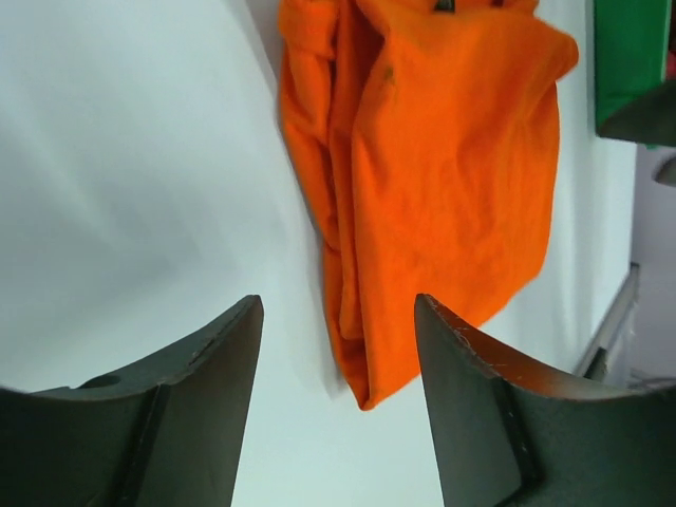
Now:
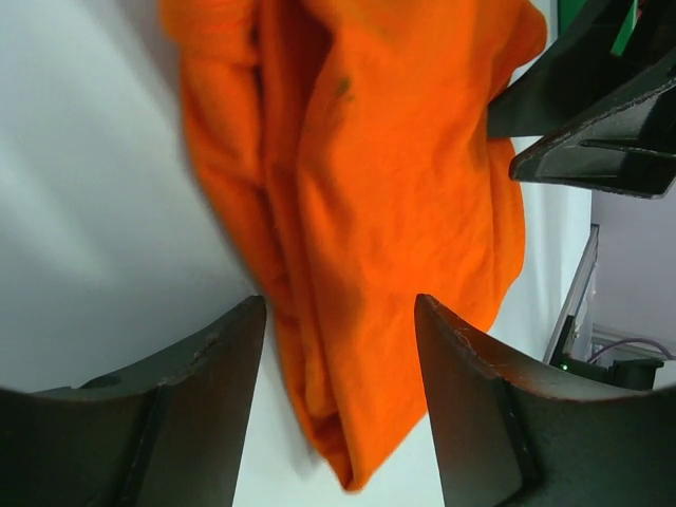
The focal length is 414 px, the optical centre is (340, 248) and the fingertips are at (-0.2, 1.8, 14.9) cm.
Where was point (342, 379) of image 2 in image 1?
[369, 304]
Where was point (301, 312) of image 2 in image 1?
[343, 245]
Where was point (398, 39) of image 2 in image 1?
[432, 50]
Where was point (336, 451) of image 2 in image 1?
[358, 374]
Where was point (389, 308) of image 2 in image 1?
[412, 259]
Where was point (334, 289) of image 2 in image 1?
[370, 231]
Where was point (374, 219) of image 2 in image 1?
[405, 183]
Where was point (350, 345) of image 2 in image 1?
[377, 277]
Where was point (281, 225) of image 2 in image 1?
[336, 175]
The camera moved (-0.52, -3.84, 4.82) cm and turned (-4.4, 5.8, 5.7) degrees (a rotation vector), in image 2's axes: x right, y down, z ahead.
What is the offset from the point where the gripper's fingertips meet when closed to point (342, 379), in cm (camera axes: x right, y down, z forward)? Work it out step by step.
Match in image 1: (369, 304)
Lens distortion: small
With the camera's turn undone = (369, 304) rotated by (4.4, -5.8, -5.7) degrees = (331, 271)
Disparity in y = 271 - 379 = -108 px
Pixels from centre = 271 - 248 = 23 px
Depth = (focal length * move down - pixels from centre * move ahead) / disparity = (414 * (-3.84) - 23 * 4.82) / (-108) = (-1589.76 - 110.86) / (-108) = -1700.62 / (-108) = 15.7 cm
Right of the camera = (x - centre x) * depth / focal length = (342 - 340) * 15.7 / 414 = 0.1 cm
Down from the camera = (y - centre y) * depth / focal length = (379 - 248) * 15.7 / 414 = 5.0 cm
Offset = (right, down, depth) - fingertips = (0.1, 5.0, 15.7) - (-0.2, 1.8, 14.9) = (0.3, 3.2, 0.8) cm
Between the fingers? no
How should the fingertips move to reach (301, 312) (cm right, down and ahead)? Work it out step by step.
Match in image 1: (343, 245)
Lens distortion: small
With the camera's turn undone = (343, 245) rotated by (4.4, -5.8, -5.7) degrees = (299, 215)
Disparity in y = 215 - 312 = -97 px
Pixels from centre = 215 - 248 = -33 px
Depth = (focal length * move down - pixels from centre * move ahead) / disparity = (414 * (-3.84) - (-33) * 4.82) / (-97) = (-1589.76 - (-159.06)) / (-97) = -1430.7 / (-97) = 14.7 cm
Right of the camera = (x - centre x) * depth / focal length = (301 - 340) * 14.7 / 414 = -1.4 cm
Down from the camera = (y - centre y) * depth / focal length = (312 - 248) * 14.7 / 414 = 2.3 cm
Offset = (right, down, depth) - fingertips = (-1.4, 2.3, 14.7) - (-0.2, 1.8, 14.9) = (-1.2, 0.5, -0.2) cm
Between the fingers? yes
